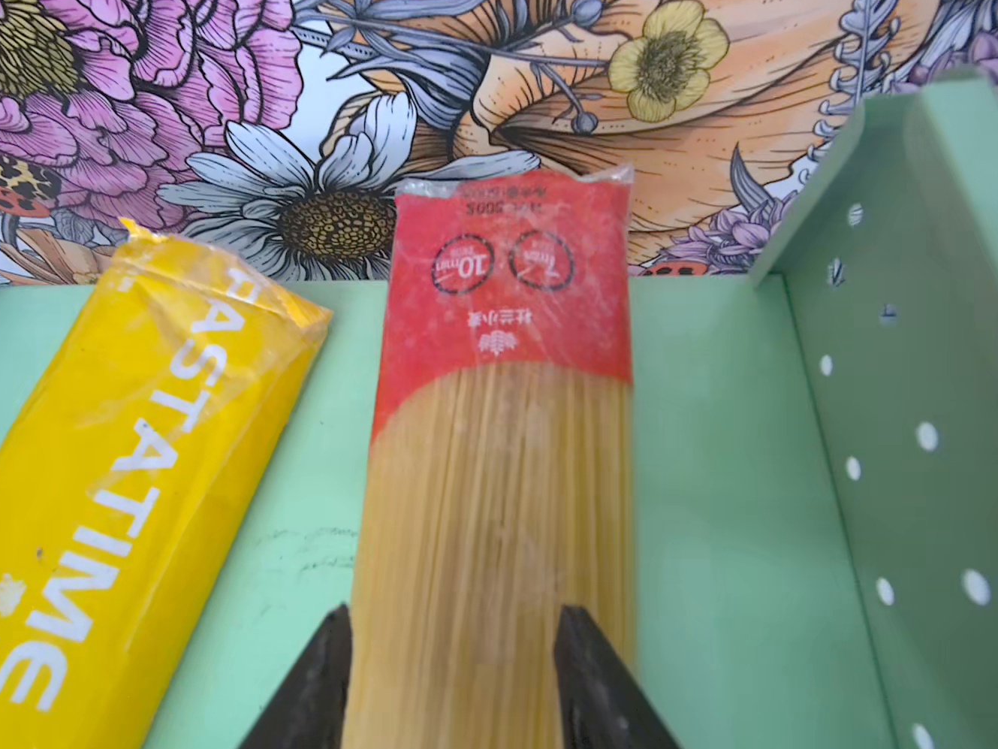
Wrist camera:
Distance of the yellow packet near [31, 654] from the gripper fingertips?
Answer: Around 5.0 inches
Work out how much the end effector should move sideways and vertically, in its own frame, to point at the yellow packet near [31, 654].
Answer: 4.6 inches to the left and 1.7 inches down
